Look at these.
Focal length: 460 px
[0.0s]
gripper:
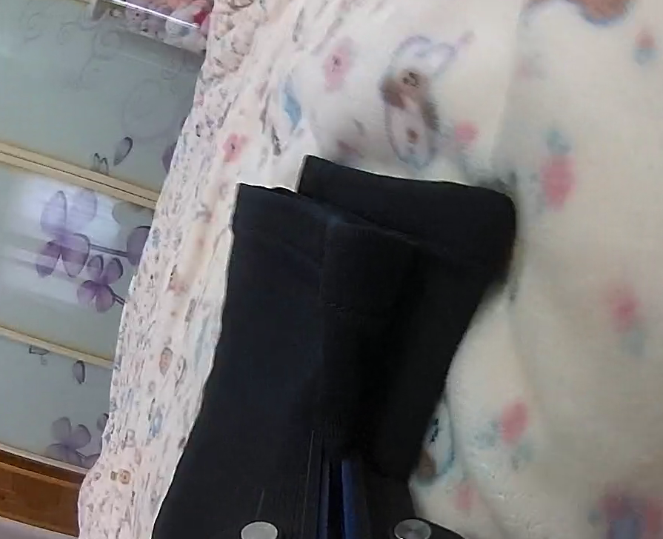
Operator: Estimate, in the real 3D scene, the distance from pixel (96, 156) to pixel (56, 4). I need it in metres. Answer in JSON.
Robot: {"result_m": 0.87}
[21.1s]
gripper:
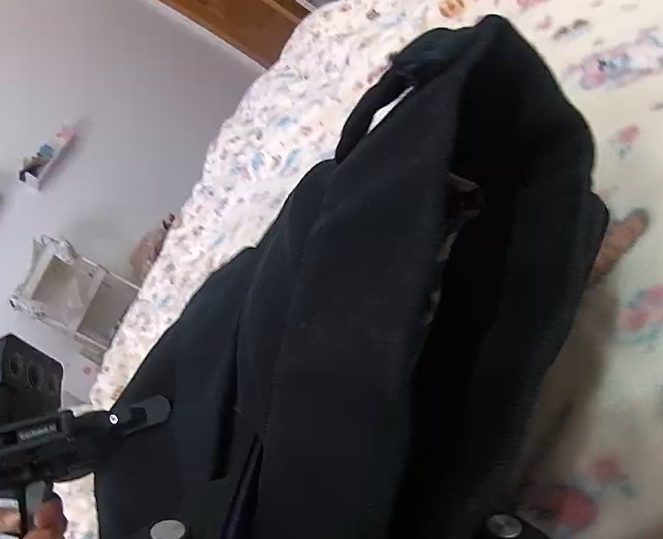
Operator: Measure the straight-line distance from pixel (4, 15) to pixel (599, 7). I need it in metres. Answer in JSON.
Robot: {"result_m": 3.55}
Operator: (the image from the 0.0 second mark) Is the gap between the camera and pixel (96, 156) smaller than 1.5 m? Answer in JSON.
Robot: {"result": false}
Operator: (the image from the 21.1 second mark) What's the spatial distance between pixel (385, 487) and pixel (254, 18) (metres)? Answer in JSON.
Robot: {"result_m": 3.39}
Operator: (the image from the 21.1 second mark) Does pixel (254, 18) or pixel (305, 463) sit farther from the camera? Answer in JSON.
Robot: {"result": "pixel (254, 18)"}
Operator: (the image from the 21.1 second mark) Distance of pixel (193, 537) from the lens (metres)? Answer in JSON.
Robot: {"result_m": 0.07}
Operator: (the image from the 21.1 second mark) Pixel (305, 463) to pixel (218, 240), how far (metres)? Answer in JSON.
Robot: {"result_m": 0.57}
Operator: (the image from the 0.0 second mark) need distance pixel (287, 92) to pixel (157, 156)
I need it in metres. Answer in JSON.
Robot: {"result_m": 1.98}
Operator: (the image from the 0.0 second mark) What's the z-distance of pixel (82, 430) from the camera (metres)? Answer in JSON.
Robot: {"result_m": 2.14}
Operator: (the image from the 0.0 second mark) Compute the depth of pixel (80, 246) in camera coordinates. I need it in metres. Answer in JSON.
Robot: {"result_m": 1.97}
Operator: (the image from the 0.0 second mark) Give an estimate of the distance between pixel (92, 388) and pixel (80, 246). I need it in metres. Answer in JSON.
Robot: {"result_m": 0.75}
